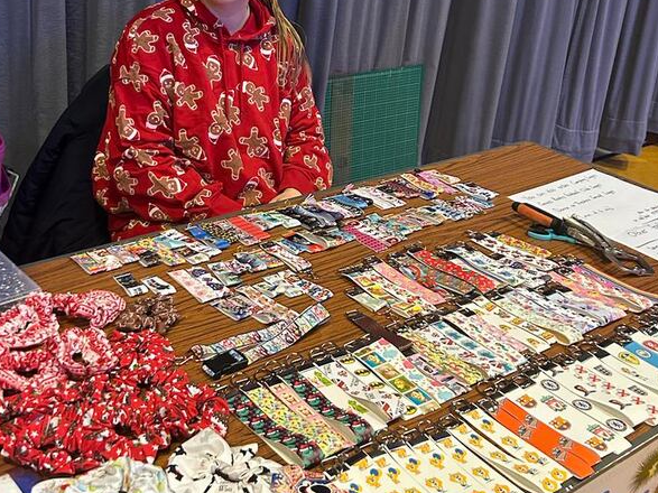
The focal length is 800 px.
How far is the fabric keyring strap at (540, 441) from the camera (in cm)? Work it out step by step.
Opposite edges: (497, 403), (595, 471)
Physical span across the view ≈ 14.3 cm
Span in pixels = √((595 - 497)² + (471 - 403)²) = 119 px
Depth = focal length × physical span / span in pixels = 800 × 14.3 / 119 = 96.1 cm
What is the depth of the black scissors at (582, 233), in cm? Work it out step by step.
Opposite edges: (514, 212), (649, 264)
Physical span across the view ≈ 27.0 cm
Span in pixels = √((649 - 514)² + (264 - 212)²) = 145 px
Depth = focal length × physical span / span in pixels = 800 × 27.0 / 145 = 149.0 cm
